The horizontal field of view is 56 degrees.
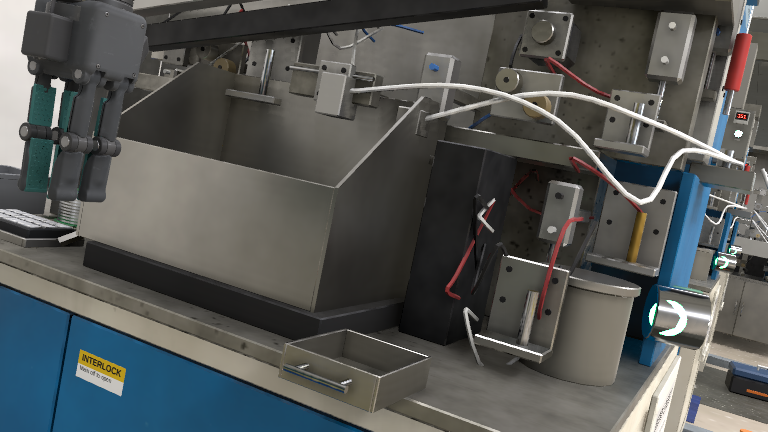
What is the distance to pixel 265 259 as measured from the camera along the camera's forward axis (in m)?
0.734

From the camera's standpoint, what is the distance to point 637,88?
0.908 m

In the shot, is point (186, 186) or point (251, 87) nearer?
point (186, 186)

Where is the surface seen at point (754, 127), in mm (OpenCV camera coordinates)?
(1390, -332, 2702)

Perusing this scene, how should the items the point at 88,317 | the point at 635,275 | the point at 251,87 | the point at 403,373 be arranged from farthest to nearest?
the point at 635,275 → the point at 251,87 → the point at 88,317 → the point at 403,373

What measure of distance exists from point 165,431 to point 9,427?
239 mm

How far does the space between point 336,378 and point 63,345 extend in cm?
39.4

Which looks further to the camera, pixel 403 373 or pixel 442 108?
pixel 442 108

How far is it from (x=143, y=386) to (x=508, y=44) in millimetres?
634

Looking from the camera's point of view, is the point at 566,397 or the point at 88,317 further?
the point at 88,317

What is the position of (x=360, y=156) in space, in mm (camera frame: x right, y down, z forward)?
(-31, -78, 945)

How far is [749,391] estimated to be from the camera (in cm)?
412.4

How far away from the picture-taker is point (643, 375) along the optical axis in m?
0.861

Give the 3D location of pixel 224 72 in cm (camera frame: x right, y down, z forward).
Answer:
(-22.6, -20.3, 102.1)

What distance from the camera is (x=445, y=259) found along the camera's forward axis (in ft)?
2.644

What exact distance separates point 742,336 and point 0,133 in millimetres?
5389

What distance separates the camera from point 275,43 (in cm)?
103.3

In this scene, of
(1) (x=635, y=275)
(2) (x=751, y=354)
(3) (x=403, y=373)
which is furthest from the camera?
(2) (x=751, y=354)

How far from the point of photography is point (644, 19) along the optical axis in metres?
0.906

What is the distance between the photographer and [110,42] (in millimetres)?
585

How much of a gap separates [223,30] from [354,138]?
0.261m

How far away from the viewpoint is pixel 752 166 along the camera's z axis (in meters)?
4.466

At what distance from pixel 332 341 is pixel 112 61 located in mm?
303
